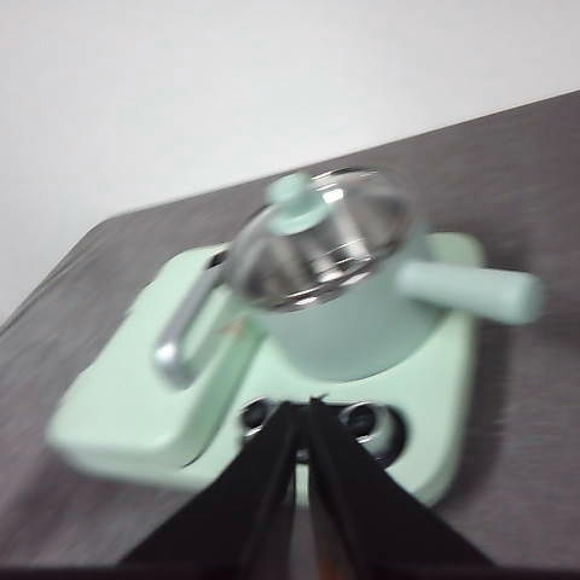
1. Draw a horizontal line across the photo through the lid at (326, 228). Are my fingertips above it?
No
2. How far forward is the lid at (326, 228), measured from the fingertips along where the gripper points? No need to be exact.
Roughly 29cm
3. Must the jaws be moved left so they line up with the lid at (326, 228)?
No
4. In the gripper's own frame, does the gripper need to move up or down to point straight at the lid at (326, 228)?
Down
